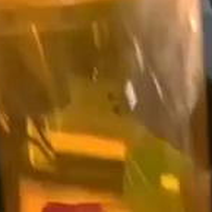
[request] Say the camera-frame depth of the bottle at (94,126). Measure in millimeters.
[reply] 80 millimeters
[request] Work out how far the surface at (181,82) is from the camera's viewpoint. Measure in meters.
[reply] 0.084 meters
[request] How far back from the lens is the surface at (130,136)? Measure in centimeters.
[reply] 8.0 centimeters
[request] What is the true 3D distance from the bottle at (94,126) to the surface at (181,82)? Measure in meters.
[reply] 0.017 meters
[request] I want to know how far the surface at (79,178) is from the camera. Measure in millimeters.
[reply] 80 millimeters
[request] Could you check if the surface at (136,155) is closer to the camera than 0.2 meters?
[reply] yep
